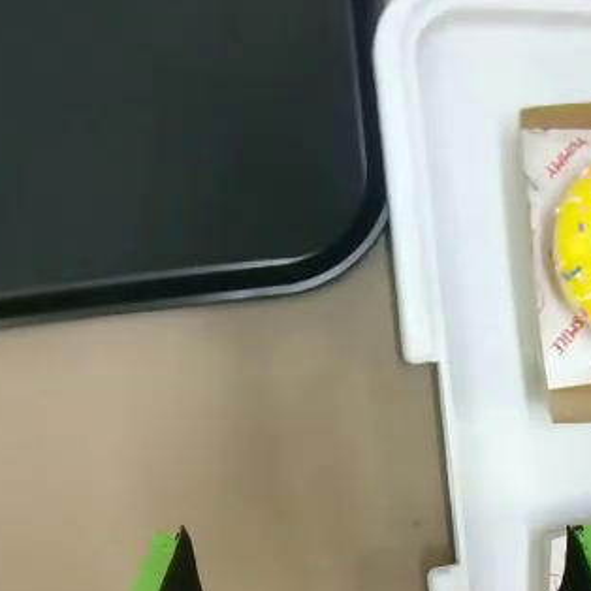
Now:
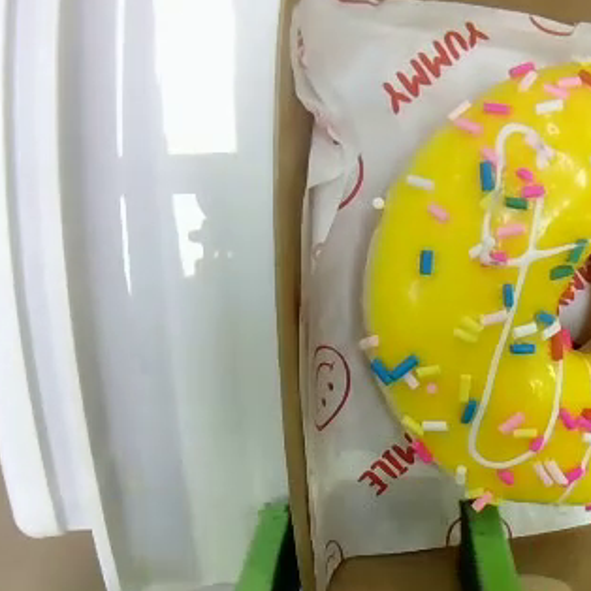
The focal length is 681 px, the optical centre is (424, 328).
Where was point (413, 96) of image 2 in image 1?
[558, 171]
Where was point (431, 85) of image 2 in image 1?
[565, 165]
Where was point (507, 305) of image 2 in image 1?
out of view
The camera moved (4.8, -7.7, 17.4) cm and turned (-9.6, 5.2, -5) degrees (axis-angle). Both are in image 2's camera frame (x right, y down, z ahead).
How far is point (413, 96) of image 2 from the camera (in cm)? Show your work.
Match in image 1: (558, 171)
Lens distortion: too large to triangulate
Depth by eye ≈ 13.4 cm
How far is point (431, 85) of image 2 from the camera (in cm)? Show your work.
Match in image 1: (565, 165)
Lens distortion: too large to triangulate
Depth by eye ≈ 13.4 cm
